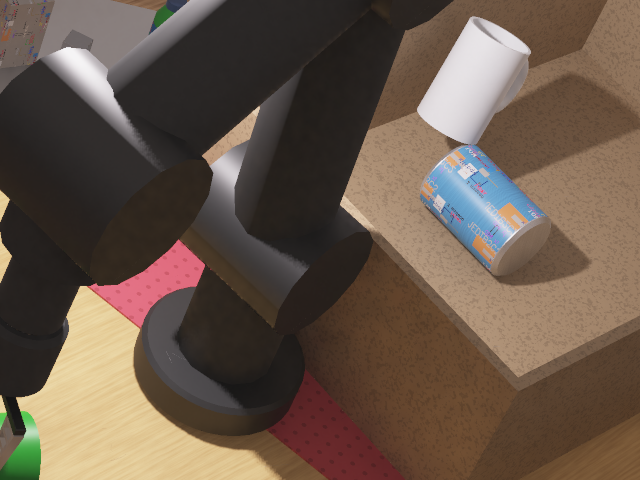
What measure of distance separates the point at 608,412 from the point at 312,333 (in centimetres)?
27.3

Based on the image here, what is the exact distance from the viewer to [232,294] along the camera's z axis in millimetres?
1824

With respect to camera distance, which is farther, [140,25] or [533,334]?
[140,25]

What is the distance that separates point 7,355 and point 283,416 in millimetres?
402

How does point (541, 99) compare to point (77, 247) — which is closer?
point (77, 247)

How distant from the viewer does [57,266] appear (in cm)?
151.3

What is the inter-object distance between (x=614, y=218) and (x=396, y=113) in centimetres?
23.8

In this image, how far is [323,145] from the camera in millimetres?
1688

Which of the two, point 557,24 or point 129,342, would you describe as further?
point 557,24

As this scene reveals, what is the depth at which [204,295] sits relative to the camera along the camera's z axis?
185.0 cm

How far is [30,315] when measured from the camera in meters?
1.56

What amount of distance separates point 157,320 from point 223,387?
0.08 meters

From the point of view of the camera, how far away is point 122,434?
1864mm

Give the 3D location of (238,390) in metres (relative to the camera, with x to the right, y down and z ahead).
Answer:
(-0.067, 0.124, 1.887)

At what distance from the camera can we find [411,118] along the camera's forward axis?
7.411 ft

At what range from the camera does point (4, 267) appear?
1952 mm

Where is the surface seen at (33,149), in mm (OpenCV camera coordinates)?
(-184, -58, 1470)
